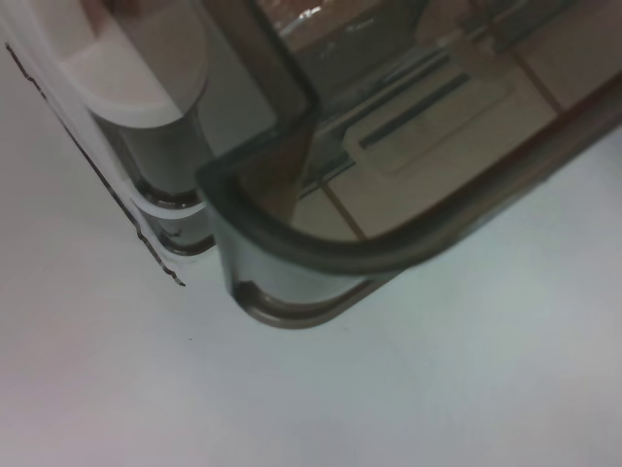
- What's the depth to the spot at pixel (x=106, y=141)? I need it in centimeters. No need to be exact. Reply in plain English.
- It's about 19 centimetres away.
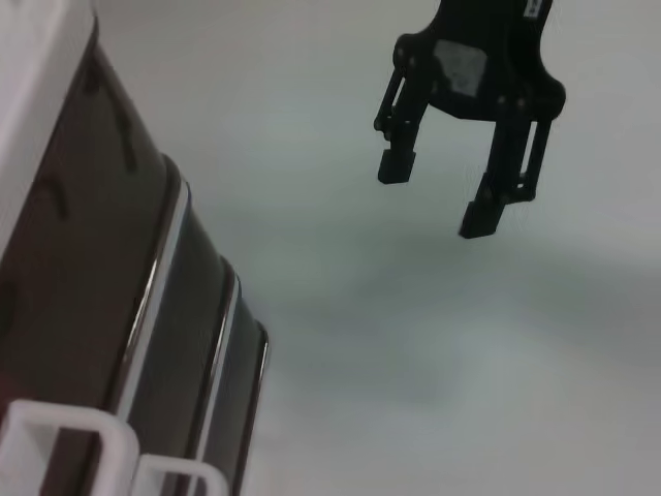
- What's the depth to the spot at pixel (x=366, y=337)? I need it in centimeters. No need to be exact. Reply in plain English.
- It's about 40 centimetres away.
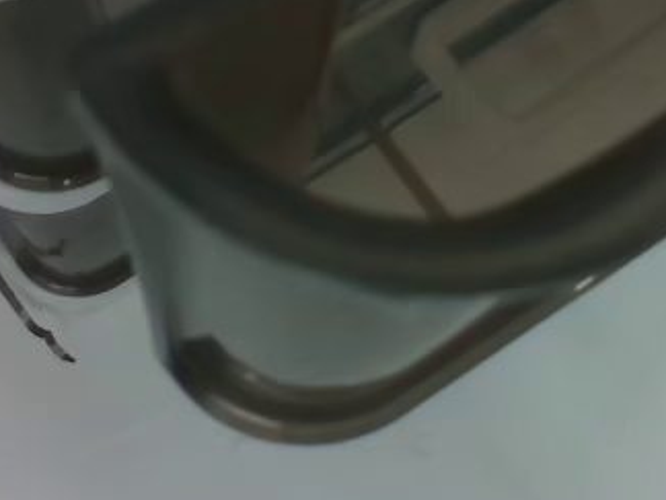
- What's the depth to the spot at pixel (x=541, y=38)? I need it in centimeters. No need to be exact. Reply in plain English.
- It's about 32 centimetres away.
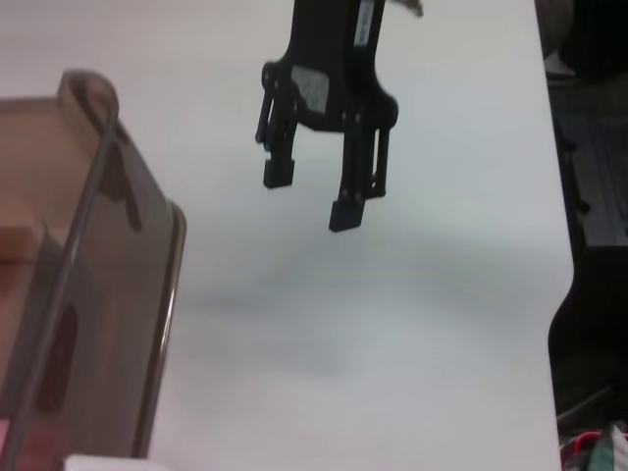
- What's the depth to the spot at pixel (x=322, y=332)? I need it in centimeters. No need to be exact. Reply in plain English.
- It's about 41 centimetres away.
